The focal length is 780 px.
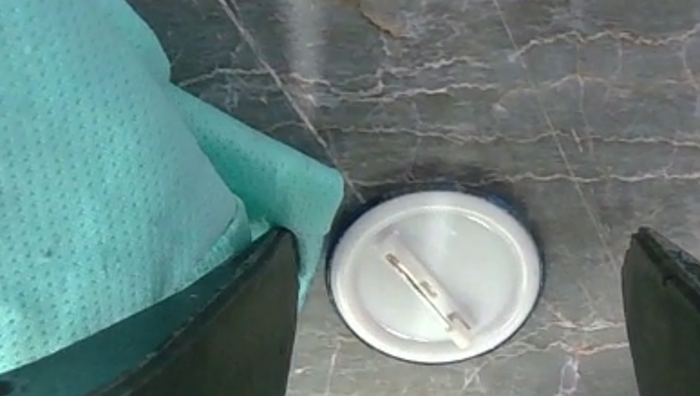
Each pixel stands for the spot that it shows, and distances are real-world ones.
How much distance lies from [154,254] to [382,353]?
67 millimetres

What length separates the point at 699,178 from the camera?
144mm

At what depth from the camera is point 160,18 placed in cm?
13.8

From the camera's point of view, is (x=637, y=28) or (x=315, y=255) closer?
(x=637, y=28)

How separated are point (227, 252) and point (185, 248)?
0.01 metres

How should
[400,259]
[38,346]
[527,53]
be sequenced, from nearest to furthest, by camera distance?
[38,346], [527,53], [400,259]

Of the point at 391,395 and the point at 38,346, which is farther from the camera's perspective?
the point at 391,395

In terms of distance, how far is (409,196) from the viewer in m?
0.15

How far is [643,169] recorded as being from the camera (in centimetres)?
14.4

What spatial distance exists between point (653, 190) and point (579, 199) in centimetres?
1.5

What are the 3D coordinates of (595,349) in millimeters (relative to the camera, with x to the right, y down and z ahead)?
(53, 33, 165)

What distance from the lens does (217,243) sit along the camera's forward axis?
13.1 centimetres

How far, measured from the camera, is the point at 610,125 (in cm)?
14.0

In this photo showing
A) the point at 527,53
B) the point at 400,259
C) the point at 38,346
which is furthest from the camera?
the point at 400,259

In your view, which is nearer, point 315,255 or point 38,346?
point 38,346

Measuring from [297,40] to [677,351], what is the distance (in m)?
0.08

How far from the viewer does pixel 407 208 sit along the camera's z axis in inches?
5.97

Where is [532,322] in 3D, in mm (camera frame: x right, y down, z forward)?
(39, 26, 163)

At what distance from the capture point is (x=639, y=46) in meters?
0.13

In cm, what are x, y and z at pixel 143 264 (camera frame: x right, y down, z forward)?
(-2.8, 0.9, 11.7)

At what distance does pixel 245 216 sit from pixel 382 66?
3.5 cm

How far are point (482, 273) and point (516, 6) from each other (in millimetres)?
55

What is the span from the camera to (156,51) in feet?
0.43
